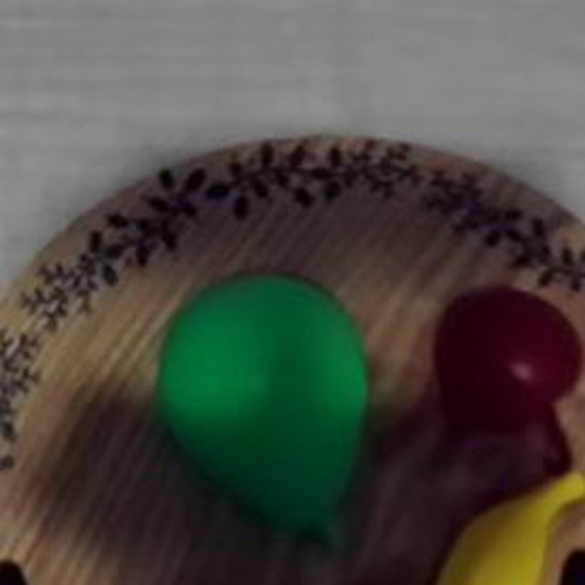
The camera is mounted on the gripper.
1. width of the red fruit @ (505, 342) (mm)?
48 mm
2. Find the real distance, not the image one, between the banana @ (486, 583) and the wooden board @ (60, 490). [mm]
141 mm
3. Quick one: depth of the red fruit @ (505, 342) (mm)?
249 mm
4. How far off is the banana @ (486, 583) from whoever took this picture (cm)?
25.3 cm
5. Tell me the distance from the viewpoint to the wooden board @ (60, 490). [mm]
261 mm
